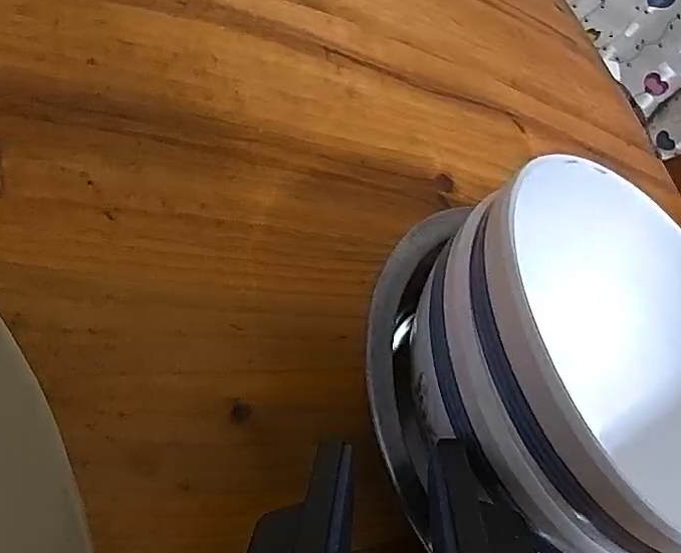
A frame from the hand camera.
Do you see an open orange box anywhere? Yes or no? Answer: no
Point to a wooden table, then give the depth in cm. Not visible? Then just say "none". Answer: column 141, row 51, 19.7cm
From where this photo was taken, how far away is pixel column 206, row 391? Use cm. Answer: 15.2cm
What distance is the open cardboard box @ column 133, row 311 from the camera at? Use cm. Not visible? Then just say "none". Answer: none
Check if pixel column 96, row 452 is closer to camera than pixel column 202, row 403. Yes or no? Answer: yes
